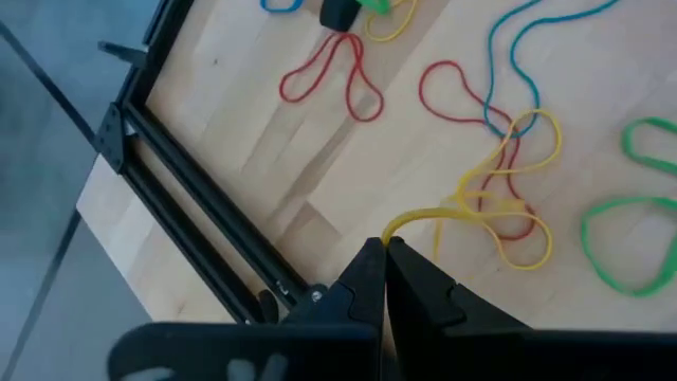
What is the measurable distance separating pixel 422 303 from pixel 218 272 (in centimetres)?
30.6

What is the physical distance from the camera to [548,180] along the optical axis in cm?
22.7

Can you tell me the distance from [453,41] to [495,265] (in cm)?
16.5

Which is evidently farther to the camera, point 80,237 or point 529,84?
point 80,237

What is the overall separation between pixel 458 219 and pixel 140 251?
359 mm

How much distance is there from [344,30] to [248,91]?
0.367 feet

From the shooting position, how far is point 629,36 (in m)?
0.21

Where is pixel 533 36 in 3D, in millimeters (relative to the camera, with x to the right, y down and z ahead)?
(129, -106, 228)

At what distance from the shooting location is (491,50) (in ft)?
0.79

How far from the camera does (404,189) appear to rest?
269 millimetres

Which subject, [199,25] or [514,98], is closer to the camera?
[514,98]

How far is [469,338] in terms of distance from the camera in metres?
0.05

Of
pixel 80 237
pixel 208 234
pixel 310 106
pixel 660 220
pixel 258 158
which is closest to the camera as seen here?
pixel 660 220

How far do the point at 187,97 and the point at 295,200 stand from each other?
17.4 centimetres

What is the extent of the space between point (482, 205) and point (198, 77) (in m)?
0.31

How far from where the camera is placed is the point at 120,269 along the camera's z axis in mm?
420

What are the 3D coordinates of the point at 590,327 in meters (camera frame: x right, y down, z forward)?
(0.162, 0.086, 0.220)

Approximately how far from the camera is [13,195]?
153.7 cm

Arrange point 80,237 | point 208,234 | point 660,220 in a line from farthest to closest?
1. point 80,237
2. point 208,234
3. point 660,220

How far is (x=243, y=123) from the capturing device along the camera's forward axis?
33.6 cm

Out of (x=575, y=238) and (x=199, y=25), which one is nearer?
(x=575, y=238)

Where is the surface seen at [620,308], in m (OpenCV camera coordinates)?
(0.175, 0.072, 0.213)

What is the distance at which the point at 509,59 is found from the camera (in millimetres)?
235
